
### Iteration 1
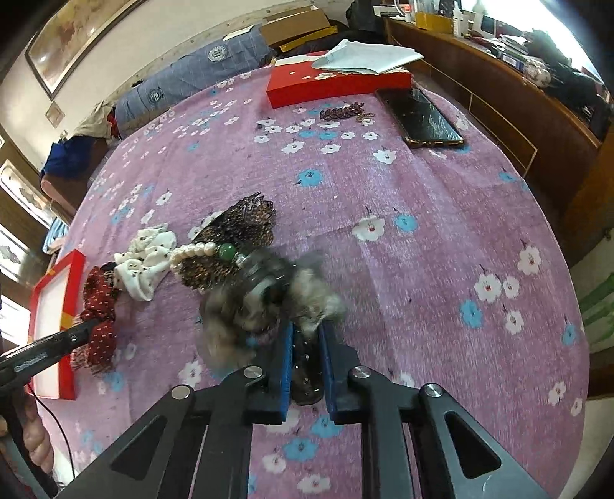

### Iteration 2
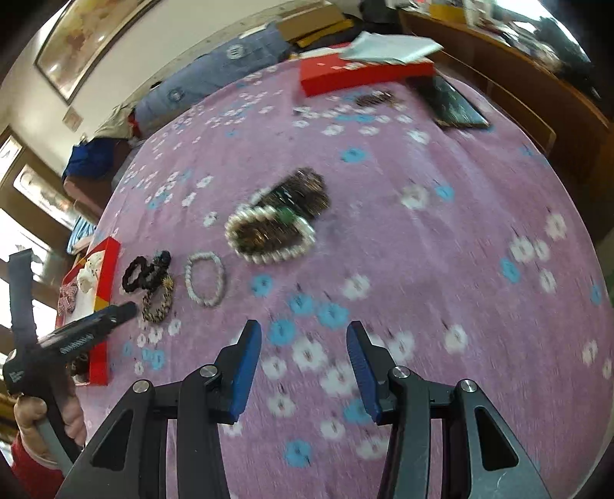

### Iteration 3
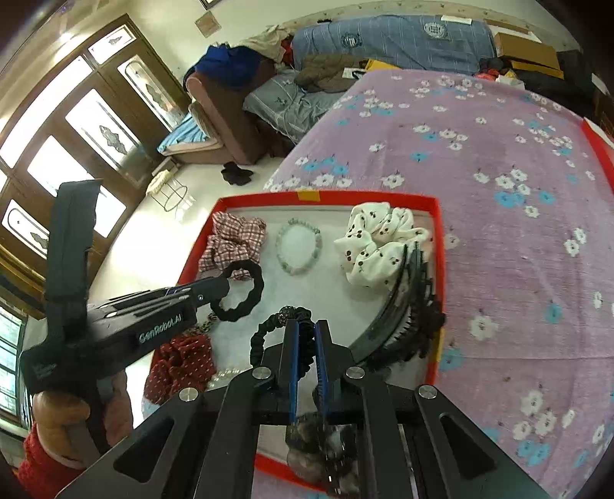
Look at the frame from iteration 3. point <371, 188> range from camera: 26.4cm
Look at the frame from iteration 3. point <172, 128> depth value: 263.0cm
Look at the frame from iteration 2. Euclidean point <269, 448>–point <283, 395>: 4.7cm
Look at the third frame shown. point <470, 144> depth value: 24.2cm
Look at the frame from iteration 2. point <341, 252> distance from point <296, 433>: 14.6cm
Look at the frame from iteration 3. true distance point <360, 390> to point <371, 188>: 24.5cm
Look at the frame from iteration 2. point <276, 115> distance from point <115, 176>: 181.1cm
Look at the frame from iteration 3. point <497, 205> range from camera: 19.3cm
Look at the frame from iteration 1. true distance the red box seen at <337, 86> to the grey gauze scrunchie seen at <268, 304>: 34.7cm
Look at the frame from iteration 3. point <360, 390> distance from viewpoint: 6.7cm
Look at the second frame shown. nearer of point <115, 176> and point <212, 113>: Point <212, 113>
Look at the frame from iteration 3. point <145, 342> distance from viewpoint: 9.3cm
